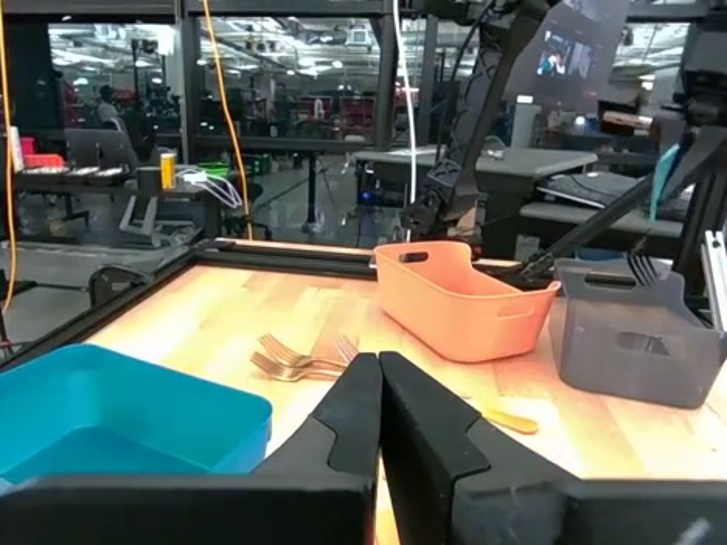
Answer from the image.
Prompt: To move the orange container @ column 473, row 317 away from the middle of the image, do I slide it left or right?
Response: right

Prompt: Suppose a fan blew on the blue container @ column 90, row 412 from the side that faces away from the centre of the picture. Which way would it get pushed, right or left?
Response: right

